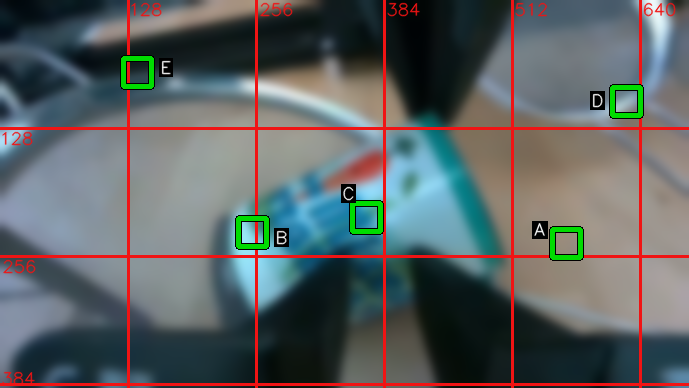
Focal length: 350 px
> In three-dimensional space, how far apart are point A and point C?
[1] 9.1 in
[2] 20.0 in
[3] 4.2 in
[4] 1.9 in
[3]
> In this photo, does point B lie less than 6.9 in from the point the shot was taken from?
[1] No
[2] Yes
[2]
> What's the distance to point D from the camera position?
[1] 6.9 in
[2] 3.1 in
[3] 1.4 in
[1]
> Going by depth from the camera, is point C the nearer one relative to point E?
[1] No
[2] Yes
[2]
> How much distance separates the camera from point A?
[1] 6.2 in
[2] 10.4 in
[1]
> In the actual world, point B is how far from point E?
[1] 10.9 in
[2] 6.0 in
[1]
